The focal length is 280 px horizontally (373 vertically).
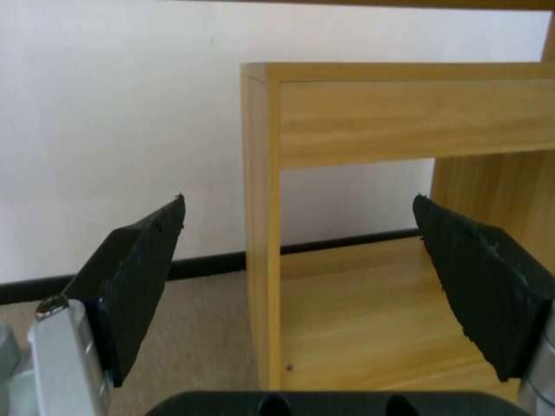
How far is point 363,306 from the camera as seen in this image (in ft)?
1.918

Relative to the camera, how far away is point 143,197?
774 mm

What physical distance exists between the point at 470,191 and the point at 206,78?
2.222 ft

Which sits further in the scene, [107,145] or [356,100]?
[107,145]

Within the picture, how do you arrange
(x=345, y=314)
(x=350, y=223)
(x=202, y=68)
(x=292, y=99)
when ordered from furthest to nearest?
(x=350, y=223)
(x=202, y=68)
(x=345, y=314)
(x=292, y=99)

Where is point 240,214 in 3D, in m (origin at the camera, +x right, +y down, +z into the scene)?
(-0.115, 0.014, 0.841)

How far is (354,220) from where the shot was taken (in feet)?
3.070

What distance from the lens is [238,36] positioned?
28.08 inches

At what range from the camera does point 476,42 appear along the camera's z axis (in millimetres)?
845

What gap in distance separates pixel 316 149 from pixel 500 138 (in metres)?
0.255

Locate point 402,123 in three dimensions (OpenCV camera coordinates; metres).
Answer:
(0.149, -0.076, 0.334)

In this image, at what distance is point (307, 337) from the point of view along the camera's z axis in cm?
52.3

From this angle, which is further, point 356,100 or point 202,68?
point 202,68

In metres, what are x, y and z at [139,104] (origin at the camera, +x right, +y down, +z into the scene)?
(-0.357, -0.199, 0.710)

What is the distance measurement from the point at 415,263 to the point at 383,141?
1.512 ft

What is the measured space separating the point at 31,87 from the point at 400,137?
2.666ft

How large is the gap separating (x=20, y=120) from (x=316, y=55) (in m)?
0.750

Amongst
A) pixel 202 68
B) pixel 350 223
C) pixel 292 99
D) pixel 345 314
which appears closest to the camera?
pixel 292 99

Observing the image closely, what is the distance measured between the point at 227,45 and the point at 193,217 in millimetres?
369

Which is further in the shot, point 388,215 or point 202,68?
point 388,215

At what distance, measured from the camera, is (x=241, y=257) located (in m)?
0.875

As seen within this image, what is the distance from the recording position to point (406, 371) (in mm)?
470

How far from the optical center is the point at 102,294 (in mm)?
72
